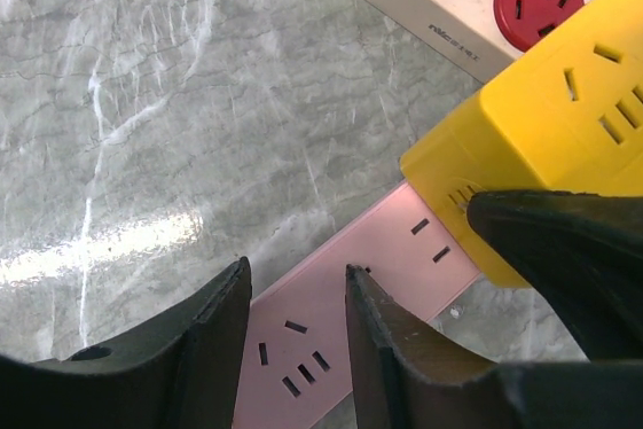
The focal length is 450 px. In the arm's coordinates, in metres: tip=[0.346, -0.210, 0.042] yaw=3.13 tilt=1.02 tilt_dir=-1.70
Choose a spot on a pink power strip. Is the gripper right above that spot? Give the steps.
Pink power strip: pixel (295, 374)
Spot straight below the gripper: (295, 273)
Offset right in the image ≈ 0.000 m
Offset up in the image ≈ -0.034 m
Image right, in the arm's axes = (cos(yaw), sin(yaw)) = (cos(3.13), sin(3.13)) = (-1.000, 0.012)
Image up, in the arm's axes = (-sin(yaw), cos(yaw)) = (-0.012, -1.000)
Move = offset right × image right + offset up × image up = 0.000 × (-1.000, 0.012) + (-0.034) × (-0.012, -1.000) = (0.000, 0.034) m
Target = tip + move = (0.346, -0.210) + (0.000, 0.034) = (0.346, -0.176) m
Distance to move = √(0.000² + 0.034²) = 0.034 m
Lined up (within 0.02 m)? 0.034 ≥ 0.02, so no
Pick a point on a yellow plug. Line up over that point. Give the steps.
Yellow plug: pixel (582, 116)
Spot straight below the gripper: (295, 273)
Offset right in the image ≈ 0.057 m
Offset up in the image ≈ 0.036 m
Image right, in the arm's axes = (cos(yaw), sin(yaw)) = (cos(3.13), sin(3.13)) = (-1.000, 0.012)
Image up, in the arm's axes = (-sin(yaw), cos(yaw)) = (-0.012, -1.000)
Move = offset right × image right + offset up × image up = 0.057 × (-1.000, 0.012) + 0.036 × (-0.012, -1.000) = (-0.057, -0.035) m
Target = tip + move = (0.346, -0.210) + (-0.057, -0.035) = (0.289, -0.245) m
Distance to move = √((-0.057)² + (-0.035)²) = 0.067 m
Lined up already (within 0.02 m)? 0.067 ≥ 0.02, so no
